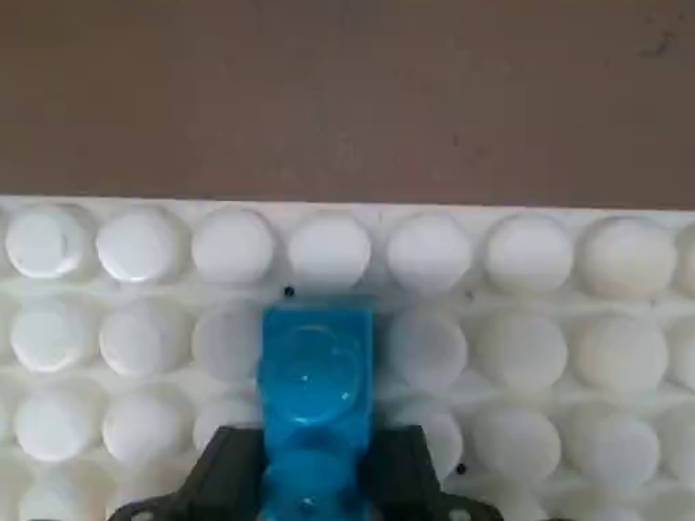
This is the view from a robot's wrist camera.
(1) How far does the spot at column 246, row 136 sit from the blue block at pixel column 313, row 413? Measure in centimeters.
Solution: Approx. 12.0 cm
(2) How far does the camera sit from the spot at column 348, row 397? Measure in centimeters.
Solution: Approx. 12.4 cm
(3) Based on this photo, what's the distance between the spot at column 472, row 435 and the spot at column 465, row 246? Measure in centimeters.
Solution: Approx. 6.4 cm
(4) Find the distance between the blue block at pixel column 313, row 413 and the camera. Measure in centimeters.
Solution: Approx. 12.4 cm
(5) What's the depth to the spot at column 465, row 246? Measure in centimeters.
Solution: Approx. 16.7 cm
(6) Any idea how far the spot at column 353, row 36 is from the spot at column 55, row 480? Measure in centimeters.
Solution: Approx. 19.3 cm
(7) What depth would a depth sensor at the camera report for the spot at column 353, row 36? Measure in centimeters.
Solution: Approx. 20.0 cm
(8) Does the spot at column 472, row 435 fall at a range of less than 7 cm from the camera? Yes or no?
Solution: No
